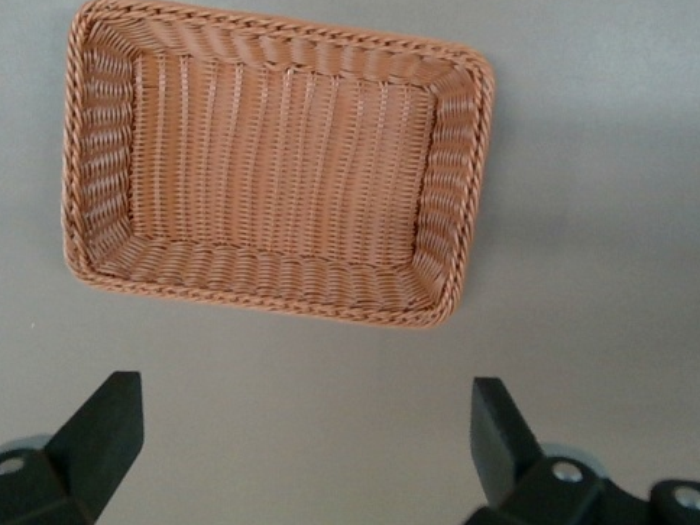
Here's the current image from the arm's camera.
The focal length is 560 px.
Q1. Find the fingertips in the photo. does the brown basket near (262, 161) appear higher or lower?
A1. higher

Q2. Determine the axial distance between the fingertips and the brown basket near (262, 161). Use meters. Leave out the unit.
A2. 0.365

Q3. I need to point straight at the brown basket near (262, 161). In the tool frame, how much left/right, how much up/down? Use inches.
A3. 2.6 left and 2.5 up

